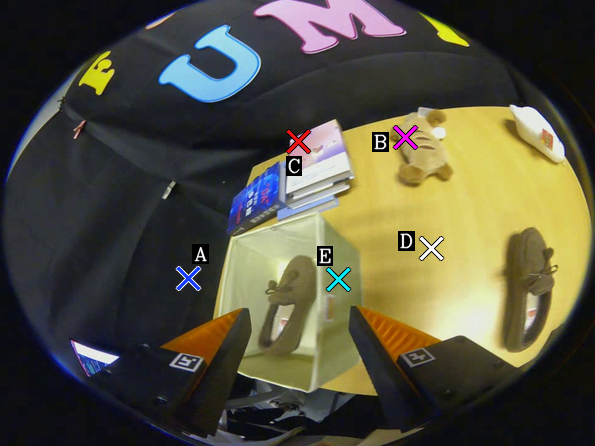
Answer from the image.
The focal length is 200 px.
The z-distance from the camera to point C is 56.9 centimetres.
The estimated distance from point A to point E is 89.8 centimetres.
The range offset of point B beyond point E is 12.1 centimetres.
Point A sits 88.7 centimetres from the camera.
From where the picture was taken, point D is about 31.0 centimetres away.
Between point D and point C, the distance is 48.5 centimetres.
